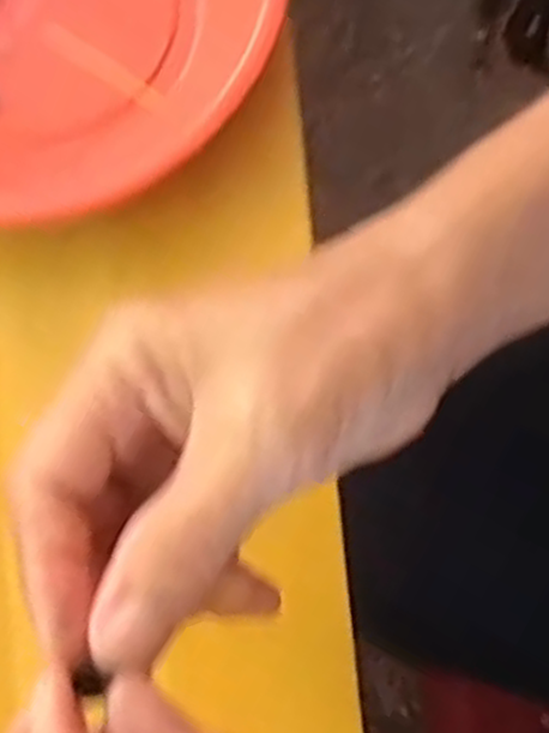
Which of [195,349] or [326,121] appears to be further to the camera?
[326,121]

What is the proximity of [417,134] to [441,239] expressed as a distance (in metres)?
0.73

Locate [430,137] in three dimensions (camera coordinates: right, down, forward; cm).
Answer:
(15.9, -23.1, 94.8)

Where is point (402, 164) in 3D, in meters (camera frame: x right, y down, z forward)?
(0.128, -0.201, 0.938)

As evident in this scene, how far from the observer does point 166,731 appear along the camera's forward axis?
18.9 centimetres

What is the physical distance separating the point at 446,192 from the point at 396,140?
2.330 ft

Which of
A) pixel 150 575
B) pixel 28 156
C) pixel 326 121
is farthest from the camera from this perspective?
pixel 326 121

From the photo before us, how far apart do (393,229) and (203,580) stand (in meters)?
0.10

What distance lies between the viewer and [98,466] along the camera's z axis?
21.7cm

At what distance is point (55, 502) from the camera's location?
0.694 feet

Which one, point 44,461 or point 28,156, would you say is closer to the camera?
point 44,461

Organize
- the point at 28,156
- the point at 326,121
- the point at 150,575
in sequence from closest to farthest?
the point at 150,575
the point at 28,156
the point at 326,121

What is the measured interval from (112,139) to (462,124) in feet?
2.25

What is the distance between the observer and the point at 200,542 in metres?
0.20

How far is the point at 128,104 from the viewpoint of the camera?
357 mm

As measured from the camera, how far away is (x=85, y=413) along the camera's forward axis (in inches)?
8.50

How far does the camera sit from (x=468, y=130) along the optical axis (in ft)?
3.17

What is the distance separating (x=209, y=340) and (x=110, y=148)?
16.2 cm

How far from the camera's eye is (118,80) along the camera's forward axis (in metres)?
0.36

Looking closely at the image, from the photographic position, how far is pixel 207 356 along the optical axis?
0.22m

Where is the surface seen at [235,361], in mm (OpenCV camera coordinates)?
(-9, -1, 214)

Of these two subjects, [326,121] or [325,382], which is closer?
[325,382]

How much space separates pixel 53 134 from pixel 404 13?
0.72 metres
